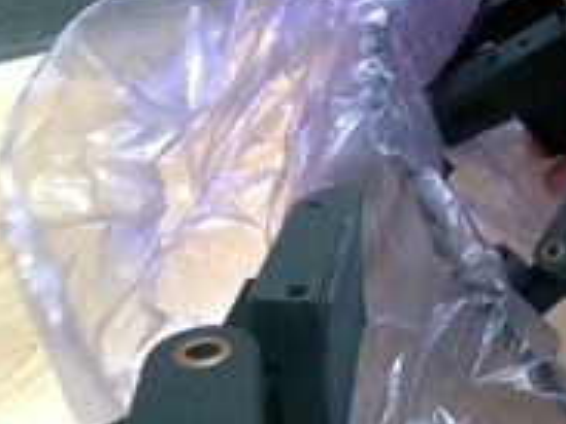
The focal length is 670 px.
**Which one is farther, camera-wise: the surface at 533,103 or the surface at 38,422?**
The surface at 38,422.

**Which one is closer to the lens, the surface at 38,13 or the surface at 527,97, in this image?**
The surface at 527,97.

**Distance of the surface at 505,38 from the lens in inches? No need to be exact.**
About 8 inches.

